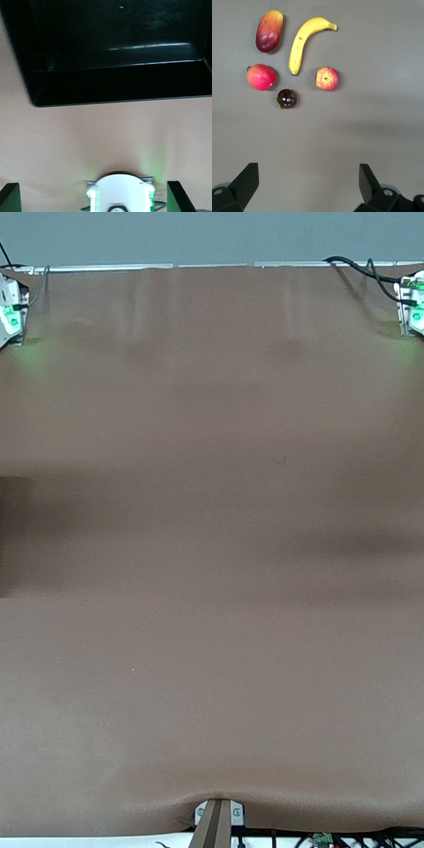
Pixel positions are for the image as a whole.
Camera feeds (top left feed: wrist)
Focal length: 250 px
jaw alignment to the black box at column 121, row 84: 0.034 m right, then 0.046 m up
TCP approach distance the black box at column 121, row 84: 0.281 m
